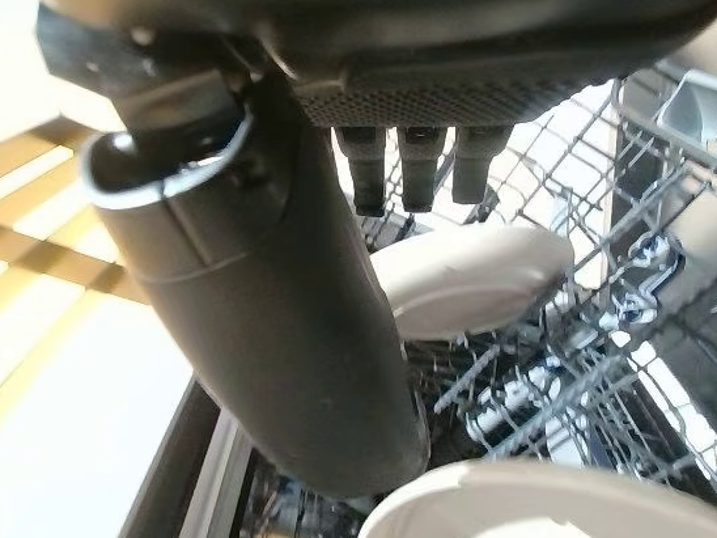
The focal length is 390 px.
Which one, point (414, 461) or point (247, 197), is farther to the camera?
point (414, 461)

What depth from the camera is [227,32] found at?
45 millimetres

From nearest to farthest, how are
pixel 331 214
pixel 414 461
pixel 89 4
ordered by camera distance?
pixel 89 4 → pixel 331 214 → pixel 414 461

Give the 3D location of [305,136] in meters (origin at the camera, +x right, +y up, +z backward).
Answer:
(-0.007, 0.019, -0.058)

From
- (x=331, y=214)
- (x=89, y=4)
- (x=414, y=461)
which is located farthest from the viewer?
(x=414, y=461)

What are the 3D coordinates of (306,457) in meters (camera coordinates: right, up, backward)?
(-0.012, -0.043, -0.090)

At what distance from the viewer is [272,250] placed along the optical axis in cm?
5.8

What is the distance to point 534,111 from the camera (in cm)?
6.9

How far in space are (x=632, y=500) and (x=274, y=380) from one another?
0.456 feet

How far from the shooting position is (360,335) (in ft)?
0.243

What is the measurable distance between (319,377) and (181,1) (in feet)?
0.190

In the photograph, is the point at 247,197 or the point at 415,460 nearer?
the point at 247,197

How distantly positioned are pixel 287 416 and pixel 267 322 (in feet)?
0.084

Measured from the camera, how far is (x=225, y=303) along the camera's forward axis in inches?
2.39

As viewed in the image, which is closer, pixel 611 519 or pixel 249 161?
pixel 249 161

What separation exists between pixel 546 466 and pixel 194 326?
0.137 meters

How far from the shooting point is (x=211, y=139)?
0.053 meters

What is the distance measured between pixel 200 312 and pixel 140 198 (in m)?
0.018

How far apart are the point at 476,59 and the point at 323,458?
0.279ft

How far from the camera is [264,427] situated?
0.266 ft

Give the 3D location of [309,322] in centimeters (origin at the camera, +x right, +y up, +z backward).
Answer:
(-0.8, -0.9, -6.6)

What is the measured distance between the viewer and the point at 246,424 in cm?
8.2

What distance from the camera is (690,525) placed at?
4.94 inches
